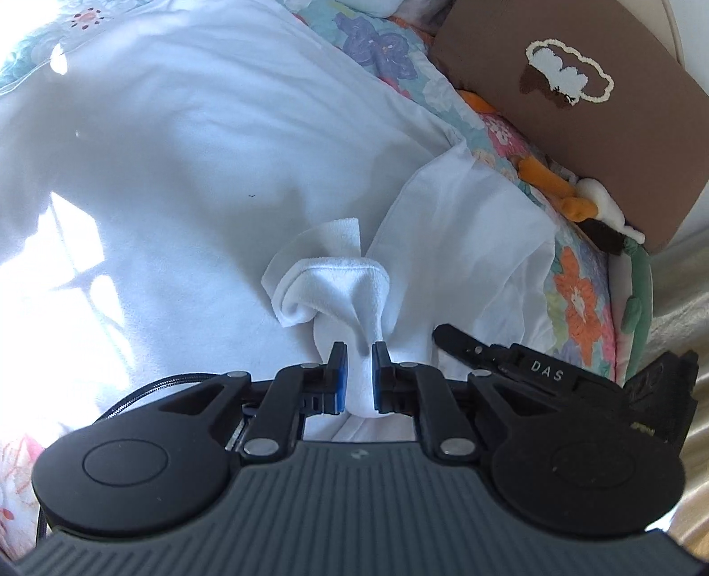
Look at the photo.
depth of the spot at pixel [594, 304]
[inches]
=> Around 19.4 in.
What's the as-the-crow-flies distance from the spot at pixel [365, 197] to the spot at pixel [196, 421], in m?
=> Around 0.253 m.
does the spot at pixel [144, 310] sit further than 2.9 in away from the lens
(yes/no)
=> Yes.
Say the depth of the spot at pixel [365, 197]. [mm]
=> Around 289 mm.
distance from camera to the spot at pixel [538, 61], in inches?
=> Around 14.3 in.
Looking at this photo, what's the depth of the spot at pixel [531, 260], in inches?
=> Around 15.7 in.
